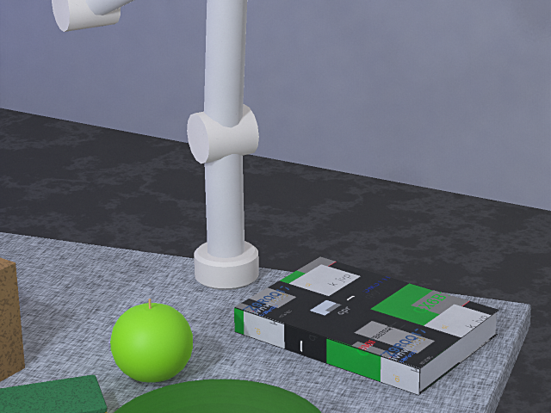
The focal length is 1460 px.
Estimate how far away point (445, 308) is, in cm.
155.6
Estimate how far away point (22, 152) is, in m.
4.577
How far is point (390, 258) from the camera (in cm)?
380.6
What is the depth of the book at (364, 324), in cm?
159.9
